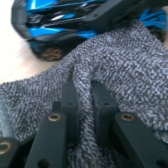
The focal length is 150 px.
| less depth (the grey terry cloth at 136,80 vs point 8,30) | The grey terry cloth at 136,80. |
| point 33,29 camera distance | 12.6cm. |
| farther object (point 66,47 | point 131,42) | Point 66,47. |
| point 66,15 distance from lens | 13.3cm. |
| point 91,39 camera depth | 11.6cm. |
